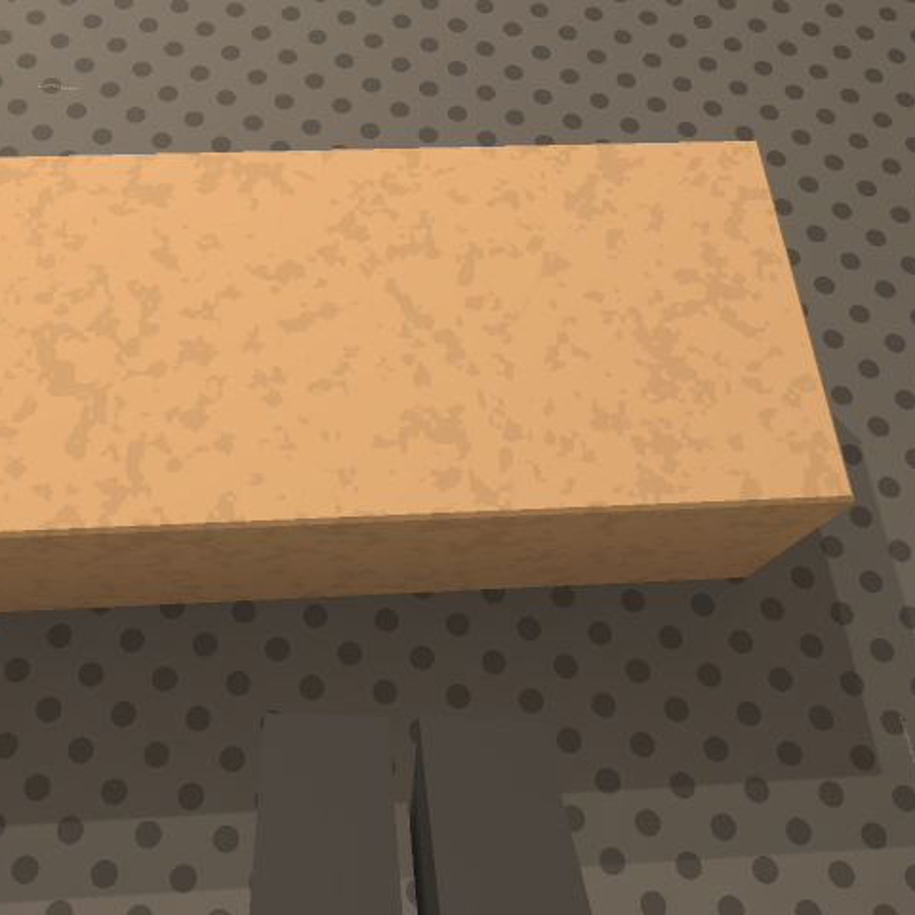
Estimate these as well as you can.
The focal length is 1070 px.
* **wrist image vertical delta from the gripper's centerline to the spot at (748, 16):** up 5 cm
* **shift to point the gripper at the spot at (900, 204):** right 13 cm; up 2 cm
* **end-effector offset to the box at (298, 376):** left 1 cm; up 1 cm; forward 7 cm
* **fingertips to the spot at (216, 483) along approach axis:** 6 cm
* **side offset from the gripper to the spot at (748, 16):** right 10 cm
